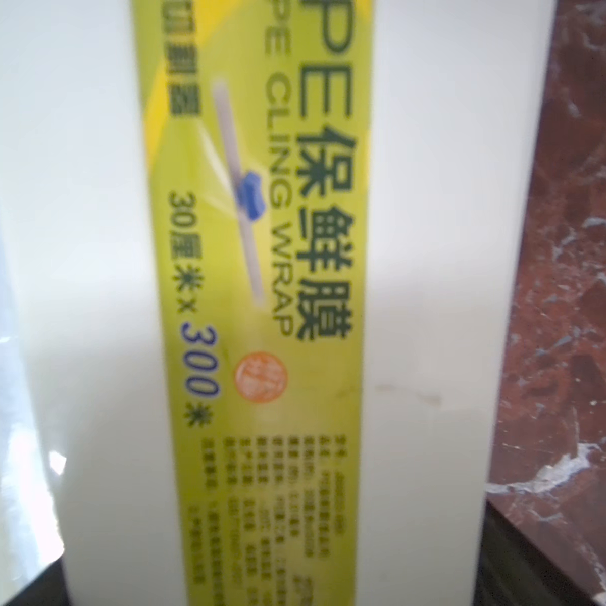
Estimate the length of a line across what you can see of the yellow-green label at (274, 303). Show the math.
Physical size ≈ 3.3 cm
Endpoints: (161, 303), (363, 303)
Apparent size = 363 - 161 = 202 px
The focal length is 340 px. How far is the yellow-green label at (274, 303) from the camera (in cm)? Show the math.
Distance = focal length * physical size / apparent size = 340 * 3.3 / 202 = 5.6 cm
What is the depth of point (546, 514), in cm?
19.7
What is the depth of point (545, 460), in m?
0.194
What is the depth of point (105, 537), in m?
0.061
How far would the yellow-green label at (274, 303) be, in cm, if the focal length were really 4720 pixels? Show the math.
Distance = focal length * physical size / apparent size = 4720 * 3.3 / 202 = 77.1 cm
